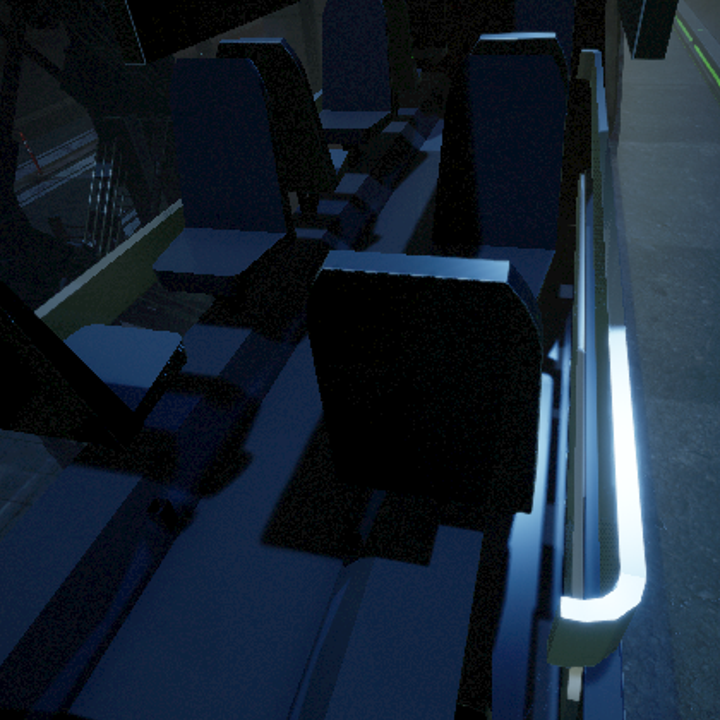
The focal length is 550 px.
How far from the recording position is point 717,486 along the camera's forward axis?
6.61 meters

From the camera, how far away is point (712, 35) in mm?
23926

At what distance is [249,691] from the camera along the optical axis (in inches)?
57.7

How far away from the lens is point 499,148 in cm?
220

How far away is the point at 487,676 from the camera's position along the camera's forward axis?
2.62m

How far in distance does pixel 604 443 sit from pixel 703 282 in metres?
10.7

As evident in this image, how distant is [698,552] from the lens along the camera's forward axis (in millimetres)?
5911

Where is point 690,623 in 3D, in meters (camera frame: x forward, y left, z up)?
(5.29, -3.49, -2.78)

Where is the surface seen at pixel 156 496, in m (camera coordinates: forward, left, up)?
(1.94, 0.70, -0.49)

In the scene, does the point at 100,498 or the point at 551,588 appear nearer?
the point at 100,498

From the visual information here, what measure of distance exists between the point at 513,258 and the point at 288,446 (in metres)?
1.19

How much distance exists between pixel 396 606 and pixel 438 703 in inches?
10.7

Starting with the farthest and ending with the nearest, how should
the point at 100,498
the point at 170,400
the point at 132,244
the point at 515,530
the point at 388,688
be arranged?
1. the point at 515,530
2. the point at 132,244
3. the point at 170,400
4. the point at 100,498
5. the point at 388,688

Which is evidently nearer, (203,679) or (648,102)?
(203,679)

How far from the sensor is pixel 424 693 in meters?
1.26

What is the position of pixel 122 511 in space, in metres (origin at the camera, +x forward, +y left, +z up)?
(1.84, 0.78, -0.51)

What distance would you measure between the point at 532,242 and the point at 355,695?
71.4 inches

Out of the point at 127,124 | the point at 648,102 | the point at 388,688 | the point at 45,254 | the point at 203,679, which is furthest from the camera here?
the point at 648,102

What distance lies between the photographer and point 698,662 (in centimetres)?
498

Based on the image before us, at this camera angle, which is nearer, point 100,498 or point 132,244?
point 100,498

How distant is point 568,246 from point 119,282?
5720 millimetres

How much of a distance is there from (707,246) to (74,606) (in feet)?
43.3

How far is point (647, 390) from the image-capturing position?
8.15 m
